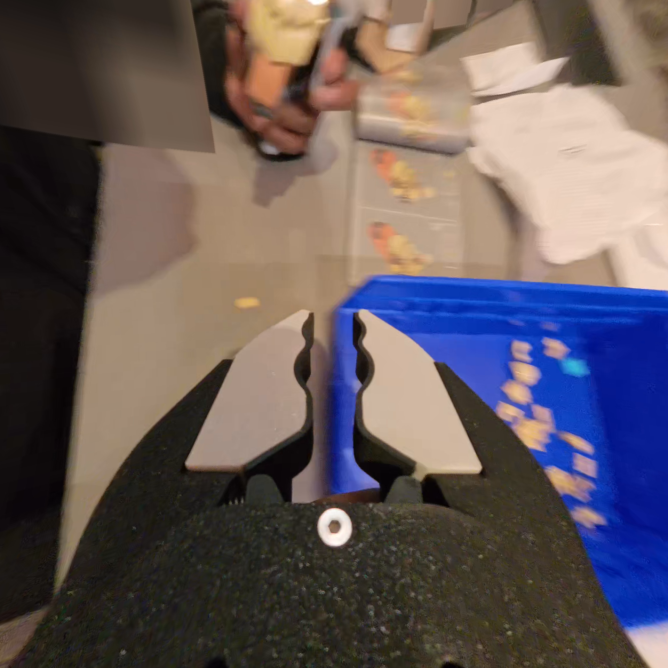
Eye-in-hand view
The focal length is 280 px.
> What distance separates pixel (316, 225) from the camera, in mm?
I'd estimate 301mm.
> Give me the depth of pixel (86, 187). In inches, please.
Its depth is about 10.5in.
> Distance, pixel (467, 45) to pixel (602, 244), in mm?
Best guess: 336mm.
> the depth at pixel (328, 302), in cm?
Maybe 28.4cm.
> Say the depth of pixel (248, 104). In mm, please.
Roughly 244mm.
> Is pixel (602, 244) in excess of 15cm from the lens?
Yes
